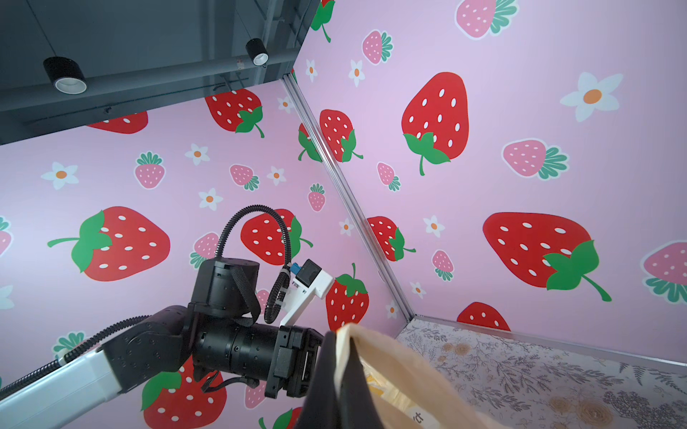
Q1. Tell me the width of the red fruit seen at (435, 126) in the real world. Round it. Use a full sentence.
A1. Measured across, the red fruit seen at (435, 126) comes to 16 cm.

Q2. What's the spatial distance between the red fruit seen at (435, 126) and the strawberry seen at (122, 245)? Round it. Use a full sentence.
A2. Measured in 3D, the distance from the red fruit seen at (435, 126) to the strawberry seen at (122, 245) is 81 cm.

